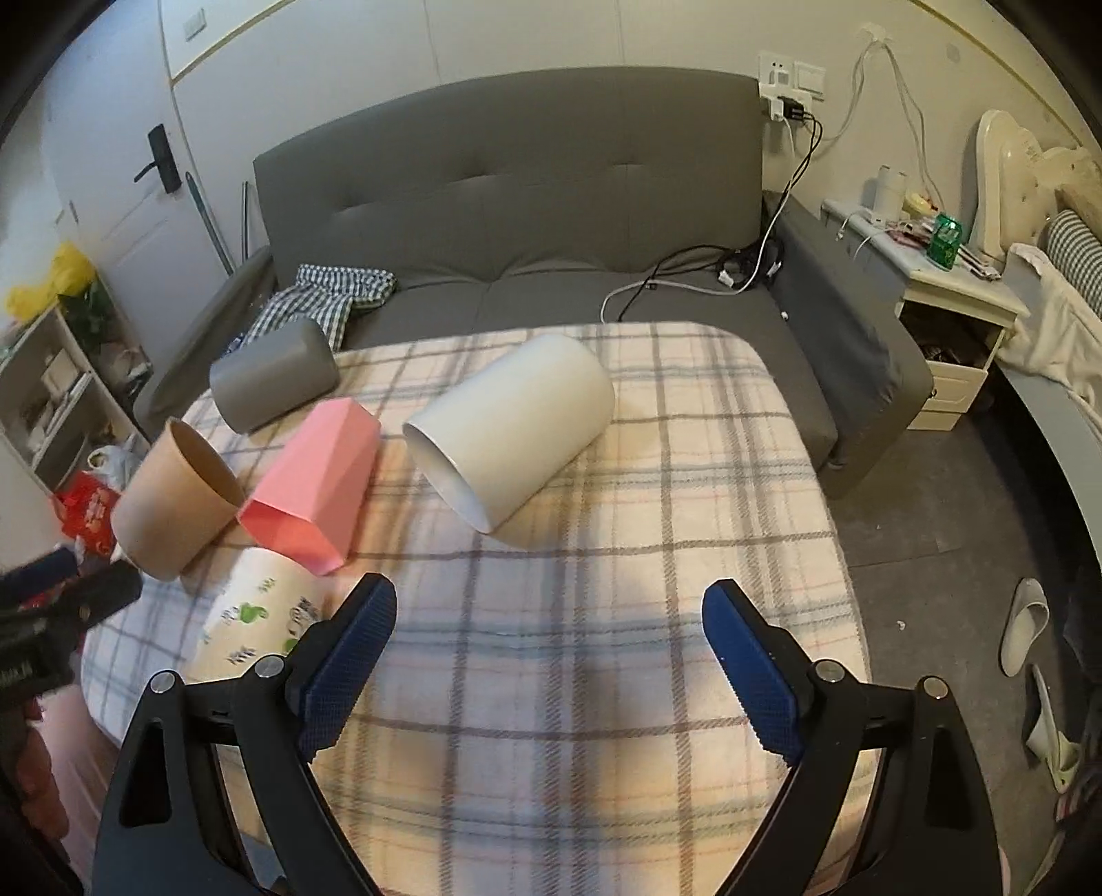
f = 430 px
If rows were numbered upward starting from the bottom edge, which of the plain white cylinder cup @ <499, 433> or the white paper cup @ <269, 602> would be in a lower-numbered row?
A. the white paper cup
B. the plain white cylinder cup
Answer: A.
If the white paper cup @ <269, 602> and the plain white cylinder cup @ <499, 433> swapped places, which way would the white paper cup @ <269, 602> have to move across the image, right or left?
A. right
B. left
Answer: A.
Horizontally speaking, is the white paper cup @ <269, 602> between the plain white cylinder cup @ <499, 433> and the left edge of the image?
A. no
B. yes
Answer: B.
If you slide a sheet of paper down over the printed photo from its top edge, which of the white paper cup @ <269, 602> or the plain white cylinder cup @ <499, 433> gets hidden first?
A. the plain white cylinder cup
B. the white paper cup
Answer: A.
